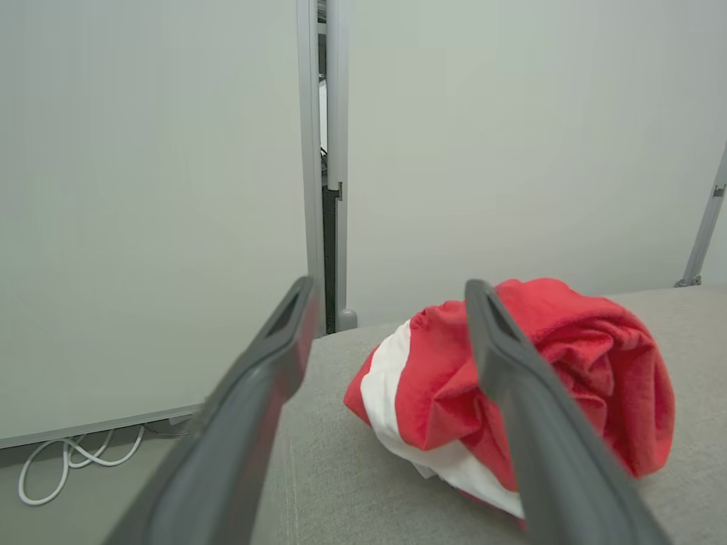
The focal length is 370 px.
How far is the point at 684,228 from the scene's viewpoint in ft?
3.12

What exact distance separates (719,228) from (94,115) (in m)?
1.41

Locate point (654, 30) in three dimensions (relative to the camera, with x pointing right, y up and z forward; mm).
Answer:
(609, 510, 702)

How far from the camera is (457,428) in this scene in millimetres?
201

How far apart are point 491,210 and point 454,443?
63.6 centimetres

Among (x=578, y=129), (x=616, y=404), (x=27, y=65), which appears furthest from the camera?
(x=578, y=129)

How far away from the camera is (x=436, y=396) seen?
0.656 feet

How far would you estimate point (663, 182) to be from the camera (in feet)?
2.85

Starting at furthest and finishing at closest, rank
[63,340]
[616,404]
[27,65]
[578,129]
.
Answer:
[578,129] > [63,340] > [27,65] > [616,404]

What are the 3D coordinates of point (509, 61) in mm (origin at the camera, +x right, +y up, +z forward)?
(269, 392, 659)

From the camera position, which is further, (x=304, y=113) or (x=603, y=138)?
(x=603, y=138)

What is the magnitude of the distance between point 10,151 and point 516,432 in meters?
0.72

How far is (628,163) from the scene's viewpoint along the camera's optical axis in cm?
81.8

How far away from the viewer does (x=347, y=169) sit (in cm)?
66.5

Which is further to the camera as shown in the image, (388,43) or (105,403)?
(105,403)

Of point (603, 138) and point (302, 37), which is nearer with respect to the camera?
point (302, 37)

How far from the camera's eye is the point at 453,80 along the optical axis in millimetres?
650

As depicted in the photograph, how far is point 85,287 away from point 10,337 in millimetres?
145

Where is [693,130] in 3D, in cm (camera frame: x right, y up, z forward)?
(81.7, 35.4, 82.9)

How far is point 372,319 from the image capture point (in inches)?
31.39

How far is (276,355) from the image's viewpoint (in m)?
0.08

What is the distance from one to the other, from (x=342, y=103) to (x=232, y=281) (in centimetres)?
36.4

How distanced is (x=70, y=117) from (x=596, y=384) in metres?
0.69
